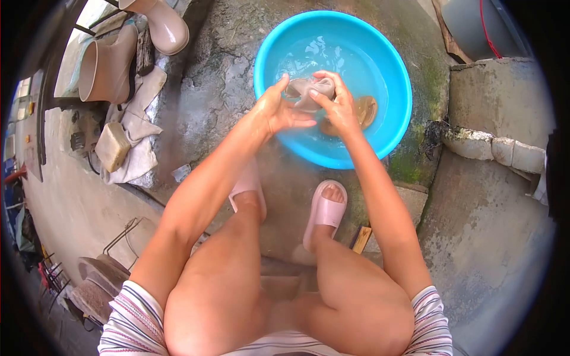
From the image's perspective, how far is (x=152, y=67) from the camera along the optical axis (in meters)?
0.28

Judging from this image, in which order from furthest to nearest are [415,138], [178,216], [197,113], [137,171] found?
[415,138] → [197,113] → [137,171] → [178,216]

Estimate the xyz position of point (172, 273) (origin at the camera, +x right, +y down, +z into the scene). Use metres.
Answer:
(-0.123, 0.110, 0.158)

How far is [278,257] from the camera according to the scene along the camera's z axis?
0.58 m

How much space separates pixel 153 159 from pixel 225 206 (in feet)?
0.88

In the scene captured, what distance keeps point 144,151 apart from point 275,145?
359 mm

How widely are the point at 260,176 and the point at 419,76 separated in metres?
0.66

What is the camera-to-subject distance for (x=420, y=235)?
557mm

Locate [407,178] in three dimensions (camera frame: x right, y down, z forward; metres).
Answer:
(0.460, 0.009, 0.554)

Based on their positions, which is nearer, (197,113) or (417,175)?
(197,113)

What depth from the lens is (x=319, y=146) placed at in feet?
1.43

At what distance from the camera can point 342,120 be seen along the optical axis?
272mm

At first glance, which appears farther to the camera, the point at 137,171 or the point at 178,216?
the point at 137,171

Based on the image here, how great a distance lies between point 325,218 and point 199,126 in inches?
17.27

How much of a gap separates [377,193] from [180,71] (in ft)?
1.77

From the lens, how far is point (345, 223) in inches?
24.02

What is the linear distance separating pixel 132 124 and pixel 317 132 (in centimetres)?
46.4

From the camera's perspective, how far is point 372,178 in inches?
11.08

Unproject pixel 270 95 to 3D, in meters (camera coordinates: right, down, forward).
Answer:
(-0.019, -0.132, 0.278)

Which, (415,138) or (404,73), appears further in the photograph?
(415,138)

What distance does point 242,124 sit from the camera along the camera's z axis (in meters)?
0.27

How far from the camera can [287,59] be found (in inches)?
16.13

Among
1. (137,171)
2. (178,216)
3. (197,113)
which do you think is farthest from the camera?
(197,113)
